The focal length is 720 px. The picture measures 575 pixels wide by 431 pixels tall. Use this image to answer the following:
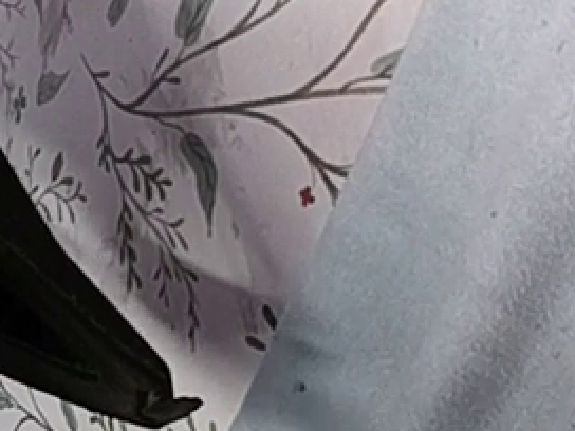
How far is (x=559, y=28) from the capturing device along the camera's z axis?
0.319 ft

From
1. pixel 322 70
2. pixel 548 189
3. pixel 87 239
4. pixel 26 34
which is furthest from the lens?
pixel 26 34

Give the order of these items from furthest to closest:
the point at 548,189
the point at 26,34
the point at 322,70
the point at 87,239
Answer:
the point at 26,34, the point at 87,239, the point at 322,70, the point at 548,189

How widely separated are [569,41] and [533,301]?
3.6 centimetres

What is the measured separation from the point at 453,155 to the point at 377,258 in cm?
2.3

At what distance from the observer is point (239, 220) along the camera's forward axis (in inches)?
6.08

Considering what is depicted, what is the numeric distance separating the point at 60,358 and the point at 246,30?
0.263ft

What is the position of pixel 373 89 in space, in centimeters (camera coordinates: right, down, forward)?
(1.5, -2.2, 12.6)

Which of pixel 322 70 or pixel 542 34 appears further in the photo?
pixel 322 70

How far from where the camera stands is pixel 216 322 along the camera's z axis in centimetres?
15.9

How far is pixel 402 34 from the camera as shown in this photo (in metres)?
0.121

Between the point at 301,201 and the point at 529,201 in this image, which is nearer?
the point at 529,201

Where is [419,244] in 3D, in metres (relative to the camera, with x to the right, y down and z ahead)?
(0.021, 0.004, 0.116)

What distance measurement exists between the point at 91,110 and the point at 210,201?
7.5 centimetres

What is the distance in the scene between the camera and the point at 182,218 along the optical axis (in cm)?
17.3

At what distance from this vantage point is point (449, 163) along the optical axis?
112mm

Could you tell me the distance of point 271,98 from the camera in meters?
0.148

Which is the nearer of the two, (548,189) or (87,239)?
(548,189)

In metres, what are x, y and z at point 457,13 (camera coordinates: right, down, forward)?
(0.028, -0.032, 0.111)

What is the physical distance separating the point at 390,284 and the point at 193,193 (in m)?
0.065

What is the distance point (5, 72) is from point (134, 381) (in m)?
0.221

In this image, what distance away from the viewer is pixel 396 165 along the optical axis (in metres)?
0.121

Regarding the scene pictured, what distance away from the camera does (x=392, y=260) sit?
0.120 m
